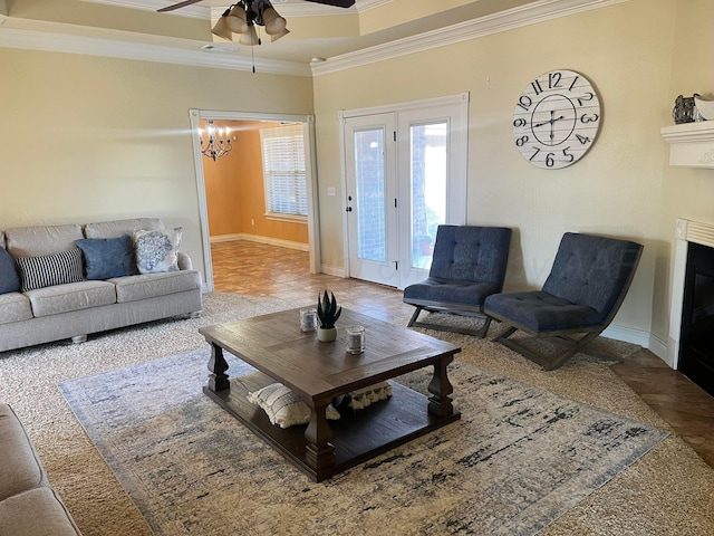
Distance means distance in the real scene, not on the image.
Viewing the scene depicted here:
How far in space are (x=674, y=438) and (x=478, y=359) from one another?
54.6 inches

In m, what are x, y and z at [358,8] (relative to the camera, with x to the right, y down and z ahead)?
(0.02, -2.49, 4.98)

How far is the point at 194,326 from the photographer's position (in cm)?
473

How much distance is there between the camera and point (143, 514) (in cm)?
215

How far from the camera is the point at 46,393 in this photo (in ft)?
11.0

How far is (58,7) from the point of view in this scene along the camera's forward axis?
4.31m

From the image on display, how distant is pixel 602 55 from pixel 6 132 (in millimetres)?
5108

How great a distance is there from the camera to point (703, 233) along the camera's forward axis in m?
3.12

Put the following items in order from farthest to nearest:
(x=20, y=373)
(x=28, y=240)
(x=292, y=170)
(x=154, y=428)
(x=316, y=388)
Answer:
(x=292, y=170) → (x=28, y=240) → (x=20, y=373) → (x=154, y=428) → (x=316, y=388)

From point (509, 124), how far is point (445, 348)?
2.67 meters

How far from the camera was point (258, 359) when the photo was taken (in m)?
2.71

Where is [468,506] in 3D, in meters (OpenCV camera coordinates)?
(0.46, 0.98, 2.14)

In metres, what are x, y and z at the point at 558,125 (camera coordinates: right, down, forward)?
(1.65, -1.16, 4.23)

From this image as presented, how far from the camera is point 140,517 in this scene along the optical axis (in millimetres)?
2129

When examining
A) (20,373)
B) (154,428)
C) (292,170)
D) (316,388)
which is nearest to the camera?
(316,388)

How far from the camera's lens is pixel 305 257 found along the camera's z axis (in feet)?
26.9

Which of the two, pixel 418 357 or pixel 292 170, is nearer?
pixel 418 357

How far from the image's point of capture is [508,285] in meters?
4.89

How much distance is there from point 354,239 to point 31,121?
3.60 meters

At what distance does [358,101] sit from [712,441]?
15.8ft

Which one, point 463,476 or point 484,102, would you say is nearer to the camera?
point 463,476

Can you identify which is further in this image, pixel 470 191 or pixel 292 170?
pixel 292 170

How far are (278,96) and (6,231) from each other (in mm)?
3301
